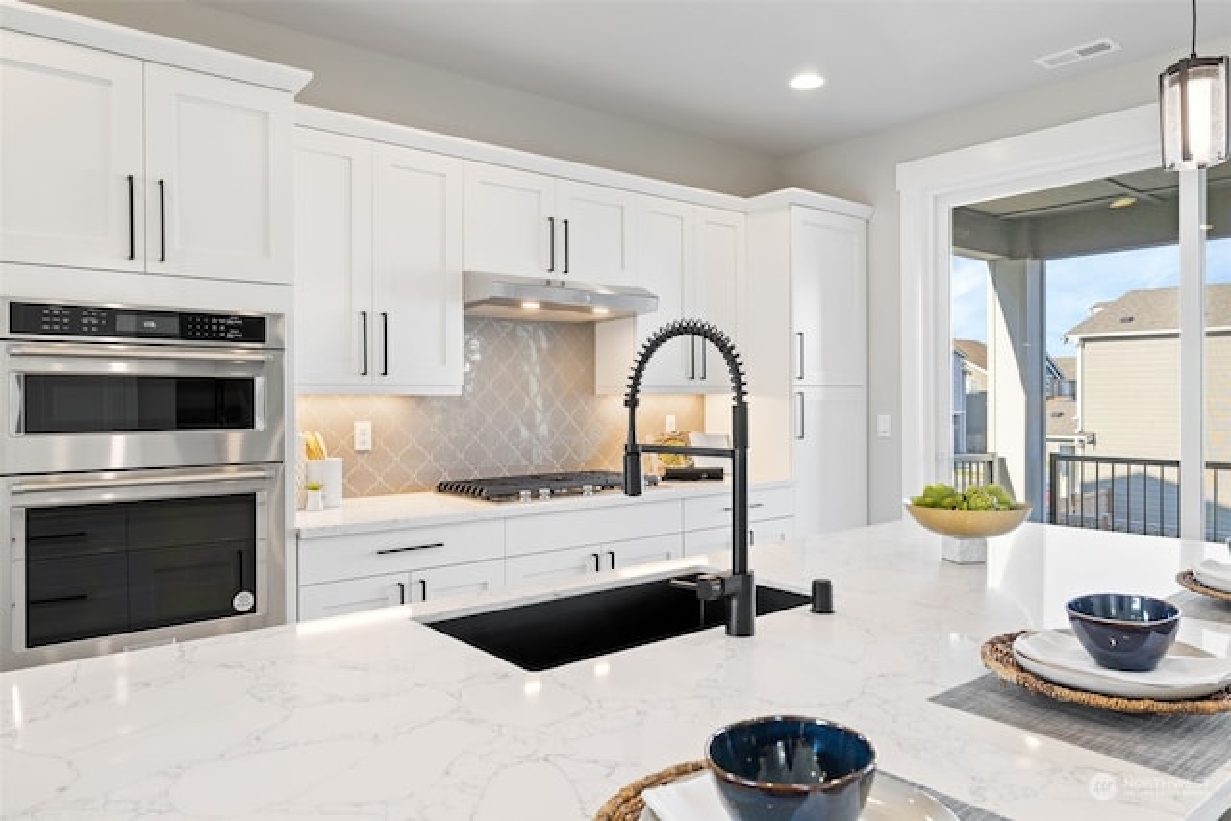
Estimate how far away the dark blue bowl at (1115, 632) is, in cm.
102.1
